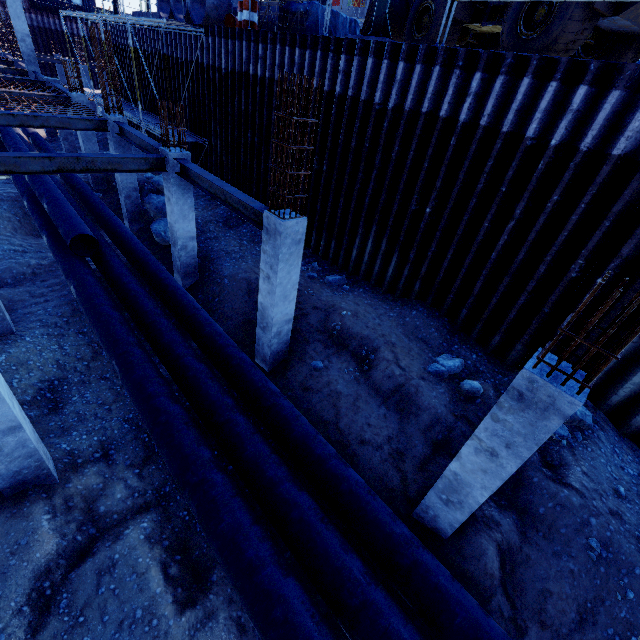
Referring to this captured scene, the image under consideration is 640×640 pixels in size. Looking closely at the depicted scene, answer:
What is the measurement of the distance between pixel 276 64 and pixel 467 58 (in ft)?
21.9

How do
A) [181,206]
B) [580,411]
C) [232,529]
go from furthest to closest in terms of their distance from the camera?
[181,206], [580,411], [232,529]

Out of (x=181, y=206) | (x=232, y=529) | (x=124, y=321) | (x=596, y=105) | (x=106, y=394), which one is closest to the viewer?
(x=232, y=529)

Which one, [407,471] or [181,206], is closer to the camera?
[407,471]

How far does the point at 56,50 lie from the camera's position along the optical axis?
35688 mm

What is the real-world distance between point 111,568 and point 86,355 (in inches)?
231

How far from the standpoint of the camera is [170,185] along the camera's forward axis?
903 centimetres

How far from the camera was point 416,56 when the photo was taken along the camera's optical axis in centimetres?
759

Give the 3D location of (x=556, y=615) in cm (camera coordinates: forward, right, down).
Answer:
(483, 357, 446)

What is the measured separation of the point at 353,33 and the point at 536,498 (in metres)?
15.0

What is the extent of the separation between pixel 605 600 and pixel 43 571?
8.28 metres

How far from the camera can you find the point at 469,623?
12.9 ft

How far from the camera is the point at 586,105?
5.76 meters

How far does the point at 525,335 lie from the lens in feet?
24.9

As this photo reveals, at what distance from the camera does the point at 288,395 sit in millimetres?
7605

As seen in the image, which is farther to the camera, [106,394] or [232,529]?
[106,394]

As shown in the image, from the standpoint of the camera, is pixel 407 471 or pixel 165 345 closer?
pixel 407 471

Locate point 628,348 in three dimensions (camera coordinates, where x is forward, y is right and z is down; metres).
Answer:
(6.30, 6.07, 0.56)

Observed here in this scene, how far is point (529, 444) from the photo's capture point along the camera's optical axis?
3768 millimetres

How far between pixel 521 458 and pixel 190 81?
1867cm

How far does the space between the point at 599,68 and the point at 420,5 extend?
24.6 ft

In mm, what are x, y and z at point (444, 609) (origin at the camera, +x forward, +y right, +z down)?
(4023, 1565, 3640)

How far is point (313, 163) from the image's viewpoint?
36.0 feet
